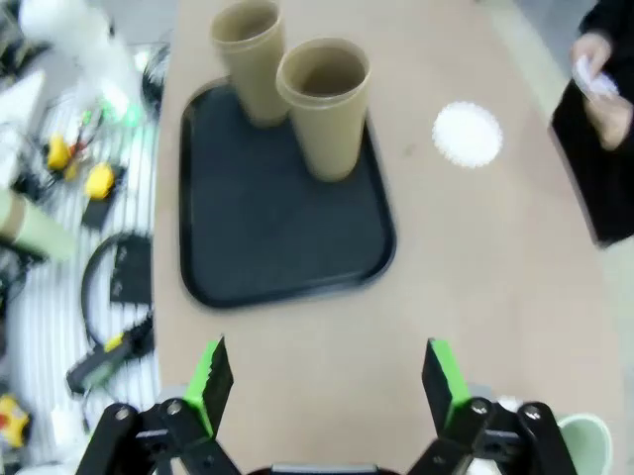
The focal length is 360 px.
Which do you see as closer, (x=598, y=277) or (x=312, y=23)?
(x=598, y=277)

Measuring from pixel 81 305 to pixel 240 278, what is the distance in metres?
0.402

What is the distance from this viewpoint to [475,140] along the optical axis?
0.450 metres

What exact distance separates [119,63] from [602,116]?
87.5 centimetres

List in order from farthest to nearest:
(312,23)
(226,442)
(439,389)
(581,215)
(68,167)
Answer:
(68,167) → (312,23) → (581,215) → (226,442) → (439,389)

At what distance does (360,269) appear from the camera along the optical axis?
41.3 cm

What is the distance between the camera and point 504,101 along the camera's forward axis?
465mm

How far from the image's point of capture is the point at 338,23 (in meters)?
0.533

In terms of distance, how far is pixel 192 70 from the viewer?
0.534 m

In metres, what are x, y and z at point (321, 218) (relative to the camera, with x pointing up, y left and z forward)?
(0.036, -0.002, 0.436)

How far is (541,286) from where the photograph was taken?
0.387 m

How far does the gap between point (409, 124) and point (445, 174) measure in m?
0.088

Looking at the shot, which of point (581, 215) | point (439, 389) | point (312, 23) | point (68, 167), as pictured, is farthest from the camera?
point (68, 167)

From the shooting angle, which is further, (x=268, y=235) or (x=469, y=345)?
(x=268, y=235)

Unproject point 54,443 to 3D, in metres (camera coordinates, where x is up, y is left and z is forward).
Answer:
(-0.399, 0.538, 0.508)

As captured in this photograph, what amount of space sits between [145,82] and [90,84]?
0.126 metres

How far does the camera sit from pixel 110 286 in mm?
585

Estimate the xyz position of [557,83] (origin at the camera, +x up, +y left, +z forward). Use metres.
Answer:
(0.870, -1.261, 1.476)

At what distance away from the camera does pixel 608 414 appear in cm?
32.4

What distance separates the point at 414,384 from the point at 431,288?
11.2 cm

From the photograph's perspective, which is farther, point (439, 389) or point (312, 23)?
point (312, 23)

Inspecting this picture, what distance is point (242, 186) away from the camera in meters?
0.459

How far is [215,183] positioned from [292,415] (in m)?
0.308
